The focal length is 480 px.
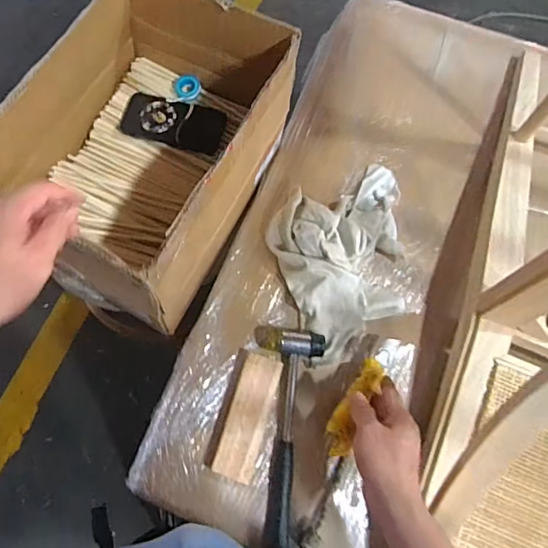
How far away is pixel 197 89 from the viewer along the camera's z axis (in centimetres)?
77.6

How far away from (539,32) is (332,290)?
6.652ft

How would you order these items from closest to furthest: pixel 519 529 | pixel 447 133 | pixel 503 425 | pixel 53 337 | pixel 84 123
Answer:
pixel 503 425 < pixel 519 529 < pixel 84 123 < pixel 447 133 < pixel 53 337

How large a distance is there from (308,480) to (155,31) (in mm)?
703

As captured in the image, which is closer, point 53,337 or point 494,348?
point 494,348

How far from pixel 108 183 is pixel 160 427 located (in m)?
0.383

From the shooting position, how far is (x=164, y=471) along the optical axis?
25.85 inches

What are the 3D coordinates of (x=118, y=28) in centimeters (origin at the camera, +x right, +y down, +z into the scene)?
(-24.2, -38.5, 68.5)

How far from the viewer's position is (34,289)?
35.6 centimetres

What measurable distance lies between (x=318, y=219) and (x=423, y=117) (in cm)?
31.7

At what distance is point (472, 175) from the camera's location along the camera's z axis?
873mm

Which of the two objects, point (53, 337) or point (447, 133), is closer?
point (447, 133)

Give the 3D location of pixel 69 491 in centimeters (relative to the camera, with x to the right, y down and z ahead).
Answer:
(-56.2, 58.2, 128.5)

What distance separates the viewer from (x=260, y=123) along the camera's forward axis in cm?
62.7

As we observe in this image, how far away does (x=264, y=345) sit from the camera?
730mm

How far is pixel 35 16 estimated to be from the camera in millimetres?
1877

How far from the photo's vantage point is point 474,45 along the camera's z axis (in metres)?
0.975

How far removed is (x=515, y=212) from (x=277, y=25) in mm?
448

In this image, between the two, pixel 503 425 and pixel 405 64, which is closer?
pixel 503 425

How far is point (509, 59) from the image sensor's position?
969 mm

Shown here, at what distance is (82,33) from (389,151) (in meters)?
0.534

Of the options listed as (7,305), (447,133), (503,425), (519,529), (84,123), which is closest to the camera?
(7,305)

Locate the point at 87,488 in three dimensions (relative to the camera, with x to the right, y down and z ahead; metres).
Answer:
(-0.512, 0.570, 1.284)
